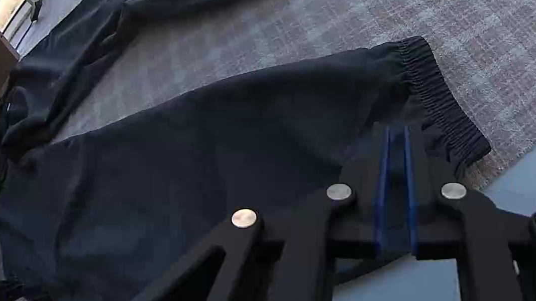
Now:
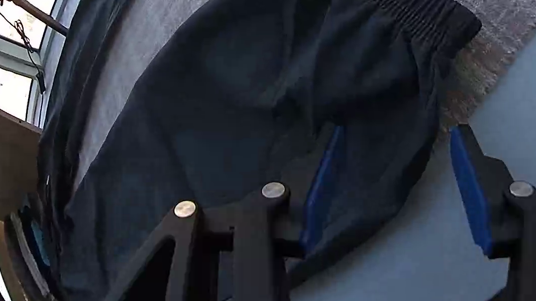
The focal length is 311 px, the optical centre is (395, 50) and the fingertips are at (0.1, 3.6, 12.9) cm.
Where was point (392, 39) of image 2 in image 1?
[439, 146]
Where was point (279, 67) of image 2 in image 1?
[347, 140]
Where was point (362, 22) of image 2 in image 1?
[421, 129]
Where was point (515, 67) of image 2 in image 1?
[500, 179]
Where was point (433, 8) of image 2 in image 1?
[468, 133]
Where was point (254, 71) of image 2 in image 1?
[323, 134]
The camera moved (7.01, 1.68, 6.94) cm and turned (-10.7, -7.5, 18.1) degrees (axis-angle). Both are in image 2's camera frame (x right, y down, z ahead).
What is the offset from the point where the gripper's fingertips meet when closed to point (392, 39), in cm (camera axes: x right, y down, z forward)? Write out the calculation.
In image 1: (439, 146)
Lens distortion: small
Without the rotation = (439, 146) rotated by (10.7, 7.5, -18.1) degrees = (498, 64)
Shift in x = 498 - 392 = 106 px
Pixels from centre = 498 - 395 = 103 px
Depth = (focal length × move right - pixels from centre × move ahead) / shift = (311 × 7.01 - 103 × 6.94) / 106 = (2180.11 - 714.82) / 106 = 1465.29 / 106 = 13.8 cm
Right of the camera = (x - centre x) × depth / focal length = (392 - 395) × 13.8 / 311 = -0.1 cm
Down from the camera = (y - centre y) × depth / focal length = (39 - 50) × 13.8 / 311 = -0.5 cm
From the fingertips = (right, down, depth) - fingertips = (-0.1, -0.5, 13.8) - (0.1, 3.6, 12.9) = (-0.2, -4.1, 0.9) cm
Between the fingers? no
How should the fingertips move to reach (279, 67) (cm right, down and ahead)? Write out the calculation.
In image 1: (347, 140)
Lens distortion: small
Without the rotation = (347, 140) rotated by (10.7, 7.5, -18.1) degrees = (409, 84)
Shift in x = 409 - 279 = 130 px
Pixels from centre = 409 - 395 = 14 px
Depth = (focal length × move right - pixels from centre × move ahead) / shift = (311 × 7.01 - 14 × 6.94) / 130 = (2180.11 - 97.16) / 130 = 2082.95 / 130 = 16.0 cm
Right of the camera ≈ -6.3 cm
Down from the camera ≈ 0.9 cm
From the fingertips = (right, down, depth) - fingertips = (-6.3, 0.9, 16.0) - (0.1, 3.6, 12.9) = (-6.4, -2.7, 3.1) cm
Between the fingers? no
